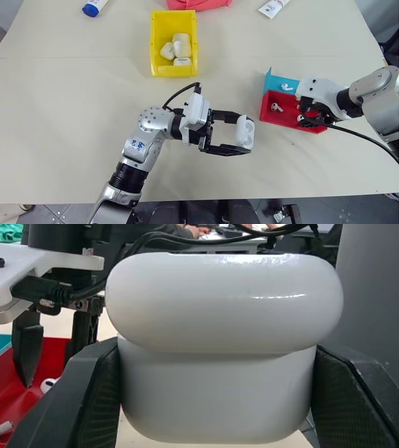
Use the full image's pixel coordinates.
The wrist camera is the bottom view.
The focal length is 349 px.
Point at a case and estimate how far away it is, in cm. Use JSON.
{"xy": [223, 352], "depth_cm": 8.0}
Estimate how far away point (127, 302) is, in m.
0.08
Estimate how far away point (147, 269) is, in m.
0.08
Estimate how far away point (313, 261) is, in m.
0.08
